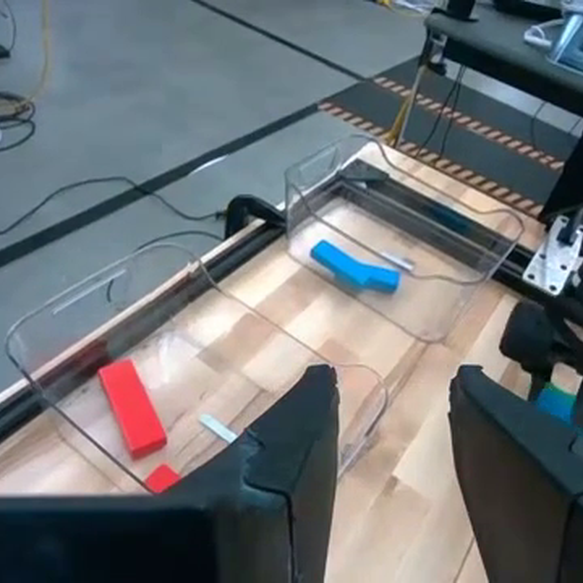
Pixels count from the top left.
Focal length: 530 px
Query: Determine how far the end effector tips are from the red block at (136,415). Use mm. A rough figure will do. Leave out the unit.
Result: 391
